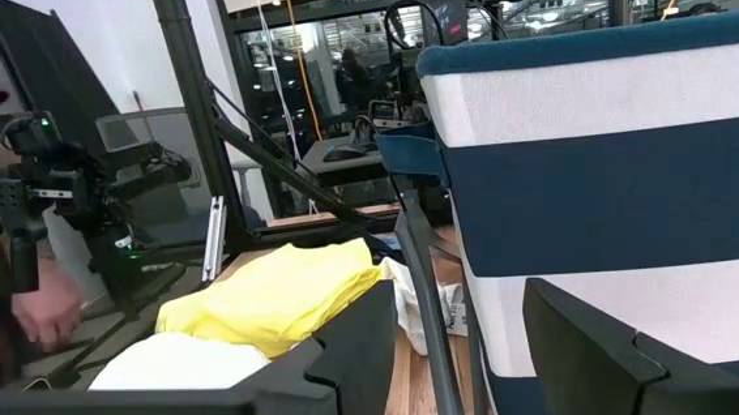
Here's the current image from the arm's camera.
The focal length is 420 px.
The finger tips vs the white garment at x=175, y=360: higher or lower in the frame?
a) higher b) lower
a) higher
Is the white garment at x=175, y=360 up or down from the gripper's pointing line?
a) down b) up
a) down
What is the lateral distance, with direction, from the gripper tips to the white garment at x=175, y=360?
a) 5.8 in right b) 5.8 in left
b) 5.8 in left
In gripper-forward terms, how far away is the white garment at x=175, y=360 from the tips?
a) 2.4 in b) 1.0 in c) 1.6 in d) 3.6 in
d) 3.6 in
